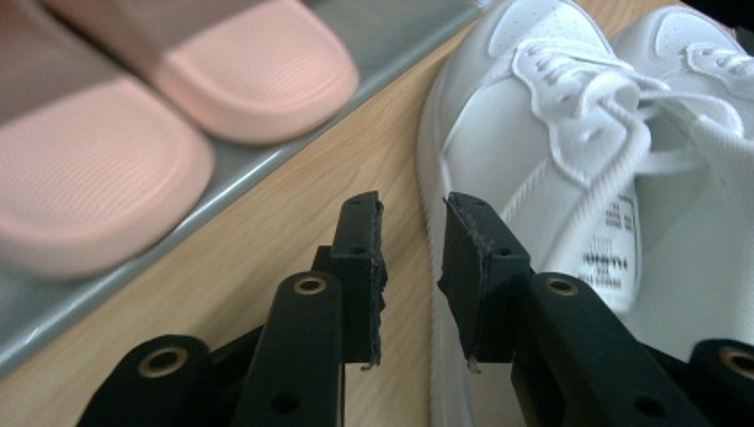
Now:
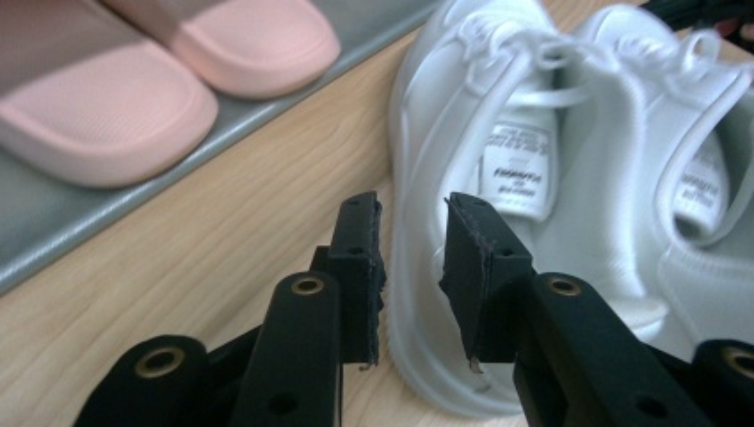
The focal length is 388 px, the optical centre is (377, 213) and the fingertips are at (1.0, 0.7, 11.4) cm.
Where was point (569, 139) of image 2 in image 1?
[654, 208]
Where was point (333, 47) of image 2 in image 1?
[350, 79]
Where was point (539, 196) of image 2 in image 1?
[626, 286]
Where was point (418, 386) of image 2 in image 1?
out of view
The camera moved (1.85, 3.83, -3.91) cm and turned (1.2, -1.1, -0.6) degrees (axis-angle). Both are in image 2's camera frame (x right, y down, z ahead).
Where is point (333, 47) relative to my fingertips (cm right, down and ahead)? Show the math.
Match in image 1: (350, 79)
Lens distortion: small
Without the rotation = (350, 79) rotated by (-1.2, 1.1, 0.6) degrees = (359, 88)
Disparity in y = 88 - 47 = 41 px
Pixels from centre = 88 - 213 = -125 px
Depth = (focal length * move down - pixels from centre * move ahead) / disparity = (388 * 3.83 - (-125) * (-3.91)) / 41 = (1486.04 - 488.75) / 41 = 997.29 / 41 = 24.3 cm
Right of the camera ≈ -2.8 cm
Down from the camera ≈ -10.6 cm
Offset = (right, down, depth) - fingertips = (-2.8, -10.6, 24.3) - (1.0, 0.7, 11.4) = (-3.8, -11.3, 12.9) cm
Between the fingers? no
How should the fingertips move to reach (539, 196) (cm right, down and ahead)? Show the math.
Match in image 1: (626, 286)
Lens distortion: small
Without the rotation = (626, 286) rotated by (-1.2, 1.1, 0.6) degrees = (637, 298)
Disparity in y = 298 - 196 = 102 px
Pixels from centre = 298 - 213 = 85 px
Depth = (focal length * move down - pixels from centre * move ahead) / disparity = (388 * 3.83 - 85 * (-3.91)) / 102 = (1486.04 - (-332.35)) / 102 = 1818.39 / 102 = 17.8 cm
Right of the camera = (x - centre x) * depth / focal length = (539 - 377) * 17.8 / 388 = 7.4 cm
Down from the camera = (y - centre y) * depth / focal length = (196 - 213) * 17.8 / 388 = -0.8 cm
Offset = (right, down, depth) - fingertips = (7.4, -0.8, 17.8) - (1.0, 0.7, 11.4) = (6.4, -1.5, 6.4) cm
Between the fingers? no
